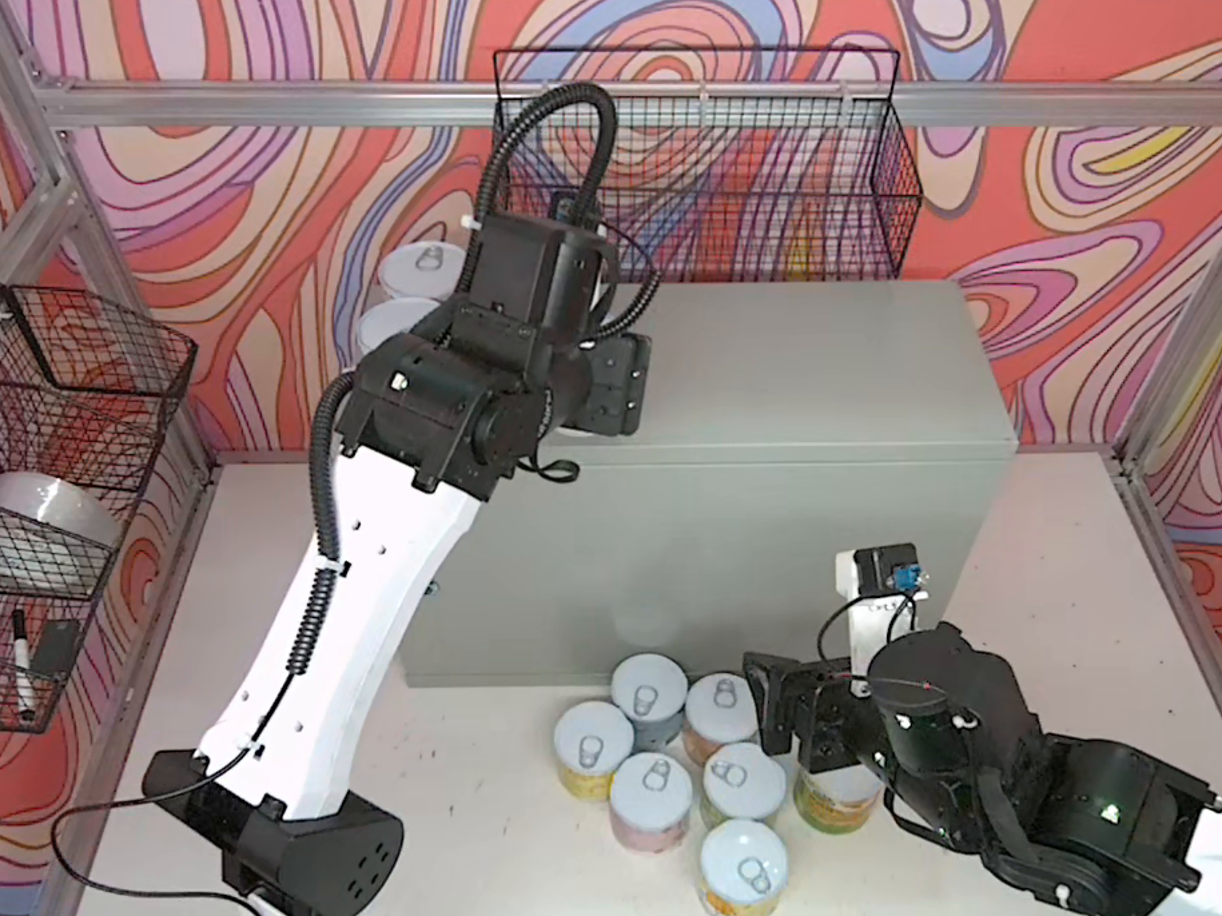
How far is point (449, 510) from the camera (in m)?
0.48
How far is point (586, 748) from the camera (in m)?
0.91
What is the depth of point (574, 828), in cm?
92.3
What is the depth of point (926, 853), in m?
0.91
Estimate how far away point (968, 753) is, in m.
0.50
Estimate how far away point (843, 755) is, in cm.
62.8
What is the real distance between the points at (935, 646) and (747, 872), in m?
0.39
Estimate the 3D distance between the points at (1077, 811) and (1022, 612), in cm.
63.8
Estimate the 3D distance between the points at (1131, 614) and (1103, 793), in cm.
68.3
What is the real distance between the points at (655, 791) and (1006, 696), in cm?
44.9
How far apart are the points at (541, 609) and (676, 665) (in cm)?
14.6
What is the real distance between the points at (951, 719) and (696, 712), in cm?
46.3
